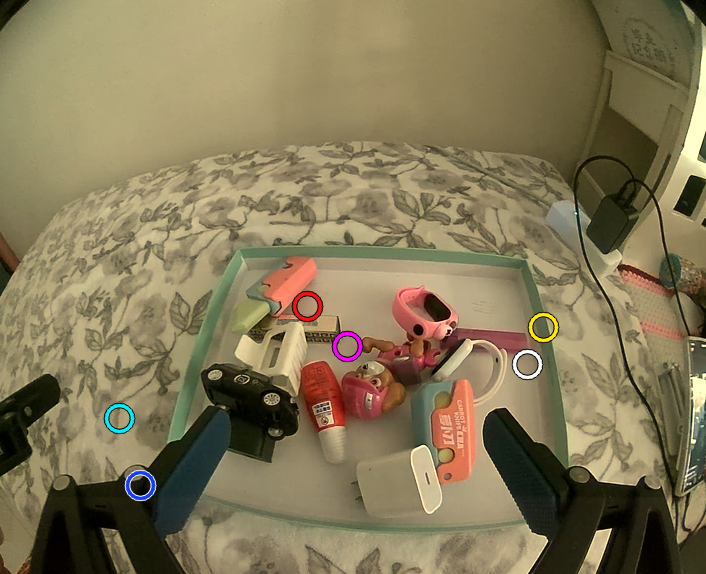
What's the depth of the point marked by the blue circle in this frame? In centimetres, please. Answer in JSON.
{"estimate_cm": 5.1}

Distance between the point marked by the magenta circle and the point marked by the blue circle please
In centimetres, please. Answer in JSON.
{"estimate_cm": 20.7}

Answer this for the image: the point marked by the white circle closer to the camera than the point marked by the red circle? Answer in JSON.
{"estimate": true}

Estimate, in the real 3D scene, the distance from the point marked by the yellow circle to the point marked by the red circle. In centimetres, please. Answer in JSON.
{"estimate_cm": 21.3}

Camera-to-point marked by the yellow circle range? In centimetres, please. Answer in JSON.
{"estimate_cm": 22.3}

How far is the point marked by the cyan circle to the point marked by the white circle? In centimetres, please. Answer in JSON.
{"estimate_cm": 38.7}

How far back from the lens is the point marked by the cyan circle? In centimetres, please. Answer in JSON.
{"estimate_cm": 21.4}

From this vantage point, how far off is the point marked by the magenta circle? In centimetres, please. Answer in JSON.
{"estimate_cm": 25.1}

